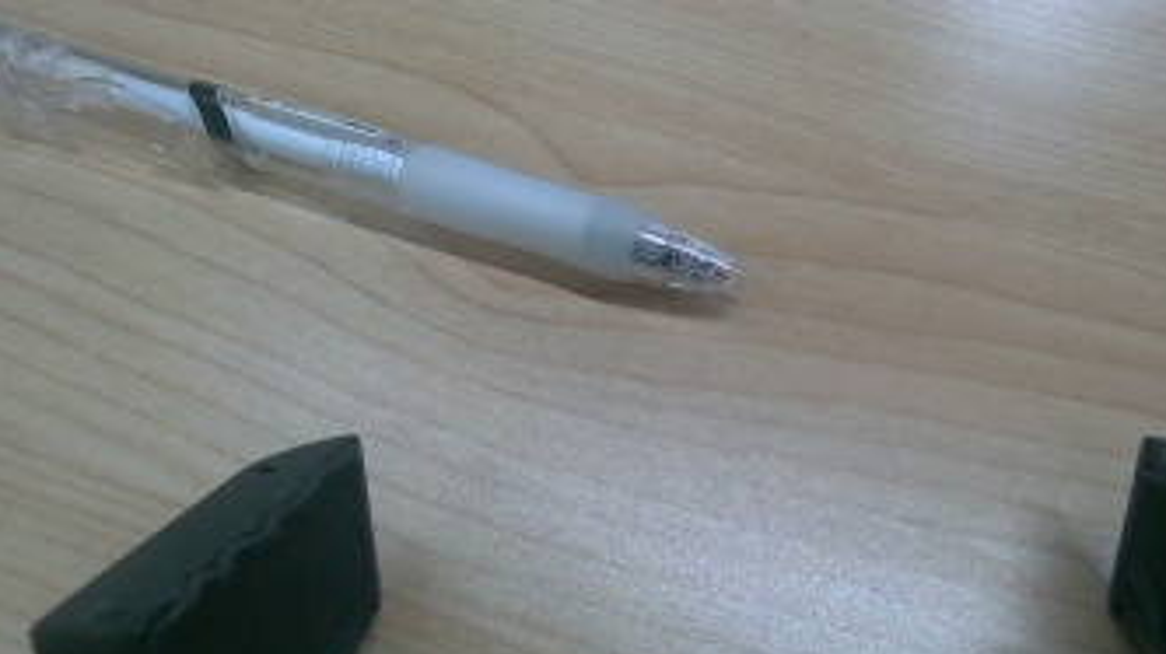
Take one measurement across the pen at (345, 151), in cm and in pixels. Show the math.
True size ≈ 1.2 cm
Edges: (334, 194), (354, 120)
Size in the image = sqrt((354 - 334)^2 + (194 - 120)^2) = 77 px
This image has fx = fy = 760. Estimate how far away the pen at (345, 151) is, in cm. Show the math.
Distance = focal length * true size / size in the image = 760 * 1.2 / 77 = 11.8 cm
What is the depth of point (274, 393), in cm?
11.1
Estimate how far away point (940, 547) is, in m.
0.100
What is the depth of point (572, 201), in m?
0.113
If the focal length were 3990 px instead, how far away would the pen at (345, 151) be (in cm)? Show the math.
Distance = focal length * true size / size in the image = 3990 * 1.2 / 77 = 62.2 cm
